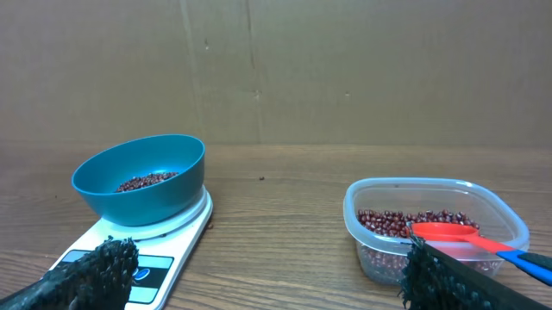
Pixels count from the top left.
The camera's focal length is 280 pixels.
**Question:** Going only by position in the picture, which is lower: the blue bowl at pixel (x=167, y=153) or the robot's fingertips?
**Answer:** The robot's fingertips.

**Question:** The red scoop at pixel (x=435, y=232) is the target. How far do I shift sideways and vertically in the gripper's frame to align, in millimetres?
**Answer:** 153 mm right; 106 mm down.

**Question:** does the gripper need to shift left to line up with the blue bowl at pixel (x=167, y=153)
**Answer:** Yes.

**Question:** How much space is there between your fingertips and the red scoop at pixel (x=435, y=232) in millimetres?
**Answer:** About 232 mm.

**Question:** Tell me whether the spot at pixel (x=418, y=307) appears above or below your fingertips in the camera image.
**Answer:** Below.

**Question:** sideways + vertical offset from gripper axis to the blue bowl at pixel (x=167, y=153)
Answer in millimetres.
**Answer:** 173 mm left; 116 mm down.

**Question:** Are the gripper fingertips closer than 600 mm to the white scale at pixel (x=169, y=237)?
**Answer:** Yes.

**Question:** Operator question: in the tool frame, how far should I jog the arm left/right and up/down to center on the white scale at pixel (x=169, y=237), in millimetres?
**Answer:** 131 mm left; 168 mm down.

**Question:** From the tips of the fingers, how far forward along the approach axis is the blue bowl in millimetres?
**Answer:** Approx. 337 mm.

